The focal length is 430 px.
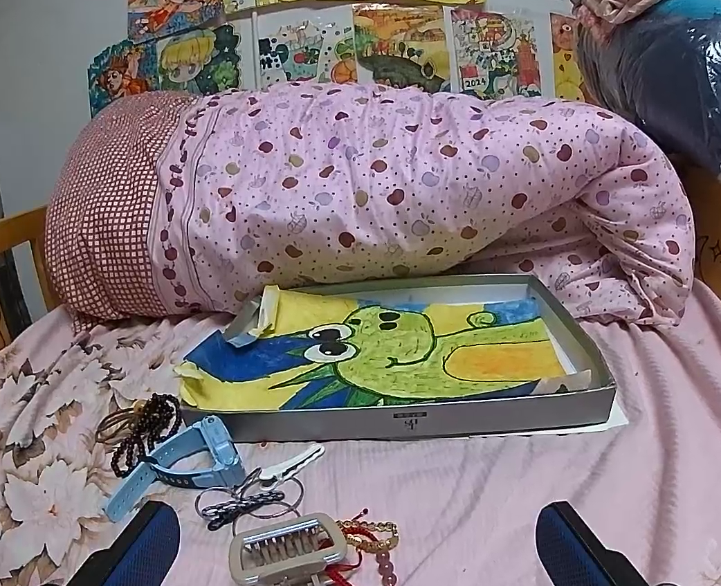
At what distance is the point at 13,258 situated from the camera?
1181mm

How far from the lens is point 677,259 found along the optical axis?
1.296ft

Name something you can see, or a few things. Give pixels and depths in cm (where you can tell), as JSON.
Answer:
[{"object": "shallow grey box", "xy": [587, 399], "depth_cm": 27.4}, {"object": "green creature", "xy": [400, 358], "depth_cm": 40.8}, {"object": "small white clip", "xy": [293, 461], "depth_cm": 28.2}, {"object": "beaded bracelet", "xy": [376, 534]}, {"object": "rolled pink quilt", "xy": [400, 191], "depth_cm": 45.1}]

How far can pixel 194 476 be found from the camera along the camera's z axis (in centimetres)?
25.3

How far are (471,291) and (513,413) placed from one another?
24.1 centimetres

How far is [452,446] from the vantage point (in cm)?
28.5

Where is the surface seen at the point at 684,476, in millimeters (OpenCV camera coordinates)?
(218, 107, 202)

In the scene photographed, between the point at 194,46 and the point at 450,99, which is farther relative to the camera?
the point at 194,46

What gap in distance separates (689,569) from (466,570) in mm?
133

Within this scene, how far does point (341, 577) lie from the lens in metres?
0.18

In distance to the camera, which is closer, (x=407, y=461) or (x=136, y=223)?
(x=407, y=461)

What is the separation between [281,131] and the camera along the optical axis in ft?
1.74

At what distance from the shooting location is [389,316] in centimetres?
49.4

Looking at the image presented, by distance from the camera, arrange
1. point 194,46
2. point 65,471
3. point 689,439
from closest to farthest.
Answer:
point 689,439 → point 65,471 → point 194,46

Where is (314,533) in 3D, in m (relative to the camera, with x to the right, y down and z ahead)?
(-0.024, 0.123, 0.194)

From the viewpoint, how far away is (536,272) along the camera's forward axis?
50.8 cm

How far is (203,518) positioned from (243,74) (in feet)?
3.79

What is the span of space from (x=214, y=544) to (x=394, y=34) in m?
1.23
